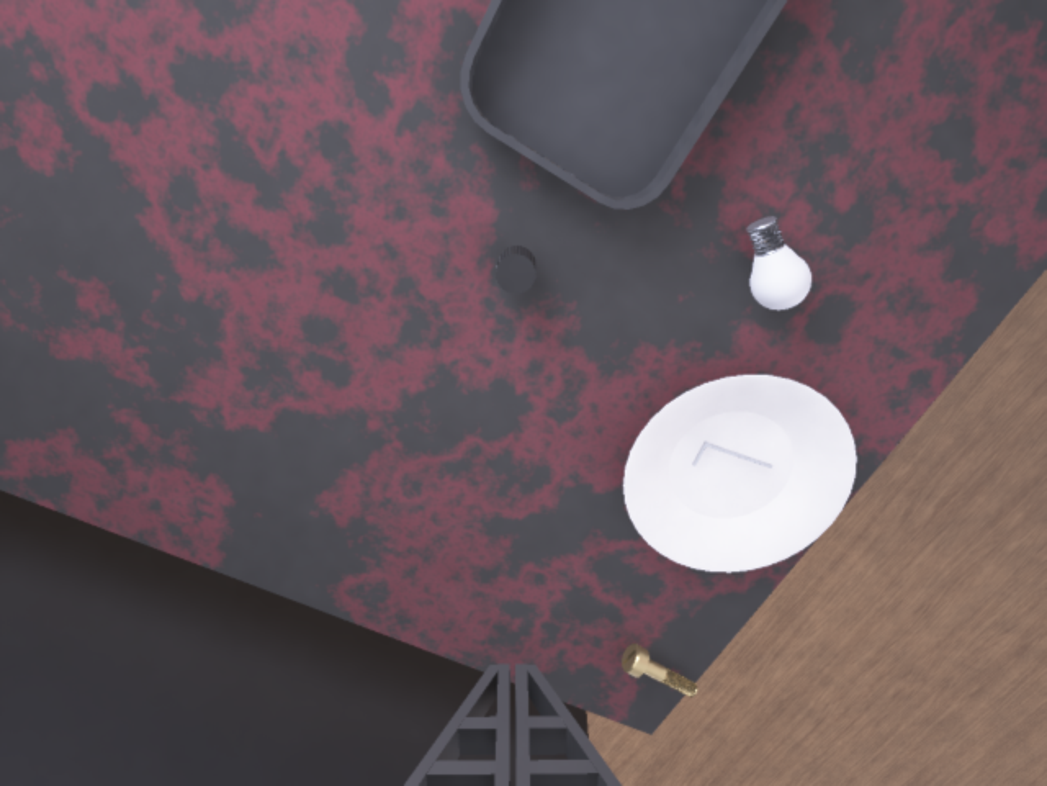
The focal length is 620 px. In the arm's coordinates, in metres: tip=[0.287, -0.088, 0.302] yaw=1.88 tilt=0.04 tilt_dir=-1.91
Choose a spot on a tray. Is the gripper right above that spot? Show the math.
Tray: pixel (609, 84)
Spot straight below the gripper: (529, 293)
Gap right in the picture ≈ 0.042 m
Gap up in the picture ≈ 0.117 m
Picture right, in the arm's axes = (cos(yaw), sin(yaw)) = (cos(1.88), sin(1.88)) = (-0.304, 0.953)
Picture up, in the arm's axes = (-sin(yaw), cos(yaw)) = (-0.953, -0.304)
Move = gap right × picture right + gap up × picture up = 0.042 × (-0.304, 0.953) + 0.117 × (-0.953, -0.304) = (-0.124, 0.004) m
Target = tip + move = (0.287, -0.088) + (-0.124, 0.004) = (0.163, -0.084) m
Distance to move = √((-0.124)² + 0.004²) = 0.124 m
Lined up (within 0.02 m)? 0.124 ≥ 0.02, so no
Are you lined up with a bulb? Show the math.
Bulb: pixel (776, 267)
Spot straight below the gripper: (529, 293)
Gap right in the picture ≈ 0.139 m
Gap up in the picture ≈ 0.023 m
Picture right, in the arm's axes = (cos(yaw), sin(yaw)) = (cos(1.88), sin(1.88)) = (-0.304, 0.953)
Picture up, in the arm's axes = (-sin(yaw), cos(yaw)) = (-0.953, -0.304)
Move = gap right × picture right + gap up × picture up = 0.139 × (-0.304, 0.953) + 0.023 × (-0.953, -0.304) = (-0.064, 0.125) m
Target = tip + move = (0.287, -0.088) + (-0.064, 0.125) = (0.223, 0.037) m
Distance to move = √((-0.064)² + 0.125²) = 0.140 m
Lined up (within 0.02 m)? 0.140 ≥ 0.02, so no
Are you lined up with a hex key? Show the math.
Hex key: pixel (730, 452)
Spot straight below the gripper: (529, 293)
Gap right in the picture ≈ 0.138 m
Gap up in the picture ≈ -0.108 m
Picture right, in the arm's axes = (cos(yaw), sin(yaw)) = (cos(1.88), sin(1.88)) = (-0.304, 0.953)
Picture up, in the arm's axes = (-sin(yaw), cos(yaw)) = (-0.953, -0.304)
Move = gap right × picture right + gap up × picture up = 0.138 × (-0.304, 0.953) + (-0.108) × (-0.953, -0.304) = (0.061, 0.164) m
Target = tip + move = (0.287, -0.088) + (0.061, 0.164) = (0.348, 0.076) m
Distance to move = √(0.061² + 0.164²) = 0.175 m
Lined up (within 0.02 m)? 0.175 ≥ 0.02, so no
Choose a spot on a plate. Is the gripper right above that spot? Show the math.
Plate: pixel (732, 490)
Spot straight below the gripper: (529, 293)
Gap right in the picture ≈ 0.144 m
Gap up in the picture ≈ -0.140 m
Picture right, in the arm's axes = (cos(yaw), sin(yaw)) = (cos(1.88), sin(1.88)) = (-0.304, 0.953)
Picture up, in the arm's axes = (-sin(yaw), cos(yaw)) = (-0.953, -0.304)
Move = gap right × picture right + gap up × picture up = 0.144 × (-0.304, 0.953) + (-0.140) × (-0.953, -0.304) = (0.090, 0.180) m
Target = tip + move = (0.287, -0.088) + (0.090, 0.180) = (0.377, 0.092) m
Distance to move = √(0.090² + 0.180²) = 0.201 m
Lined up (within 0.02 m)? 0.201 ≥ 0.02, so no
